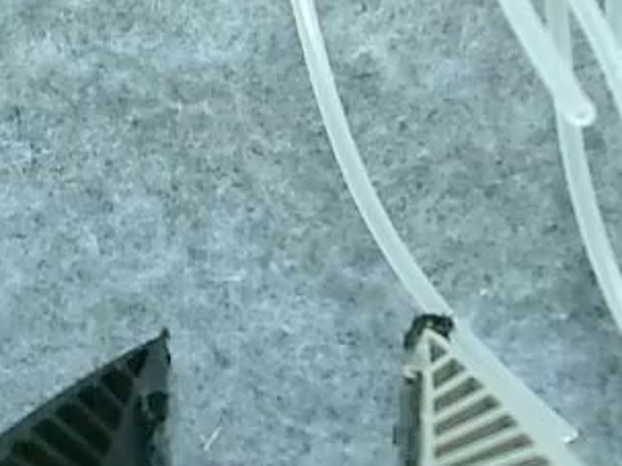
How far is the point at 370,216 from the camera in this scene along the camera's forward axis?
138 mm

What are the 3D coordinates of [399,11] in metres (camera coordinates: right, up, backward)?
(0.013, 0.033, -0.141)

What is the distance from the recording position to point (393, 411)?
135mm

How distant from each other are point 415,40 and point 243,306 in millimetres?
47

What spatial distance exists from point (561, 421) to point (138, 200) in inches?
2.70

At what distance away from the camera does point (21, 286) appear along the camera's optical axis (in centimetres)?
13.8

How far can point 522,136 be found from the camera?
139 mm

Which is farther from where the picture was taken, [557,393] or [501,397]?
[557,393]

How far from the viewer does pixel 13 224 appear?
0.14 m

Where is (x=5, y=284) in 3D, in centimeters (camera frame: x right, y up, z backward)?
(-4.7, -0.8, -13.9)

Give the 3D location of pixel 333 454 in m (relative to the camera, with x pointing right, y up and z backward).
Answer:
(0.003, -0.032, -0.135)

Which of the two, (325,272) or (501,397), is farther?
(325,272)

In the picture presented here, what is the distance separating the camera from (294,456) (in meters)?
0.14

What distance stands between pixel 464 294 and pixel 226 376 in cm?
3.6

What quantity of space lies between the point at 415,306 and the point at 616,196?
32mm

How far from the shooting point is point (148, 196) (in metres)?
0.14

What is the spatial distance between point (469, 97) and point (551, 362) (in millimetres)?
40

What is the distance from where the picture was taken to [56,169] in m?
0.14

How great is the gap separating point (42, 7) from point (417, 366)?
0.262 ft

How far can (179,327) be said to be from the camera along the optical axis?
13.7 centimetres
